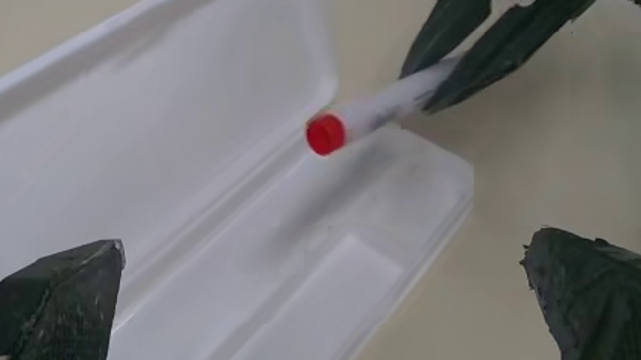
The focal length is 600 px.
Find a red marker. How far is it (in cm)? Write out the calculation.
Pixel: (337, 126)
Edge pixels: (309, 141), (451, 70)
Size in the image = sqrt((451 - 309)^2 + (141 - 70)^2) = 159 px
Physical size ≈ 6.4 cm
Distance = focal length * physical size / size in the image = 600 * 6.4 / 159 = 24.2 cm
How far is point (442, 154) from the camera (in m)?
0.300
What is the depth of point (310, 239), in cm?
26.6
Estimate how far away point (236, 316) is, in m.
0.241
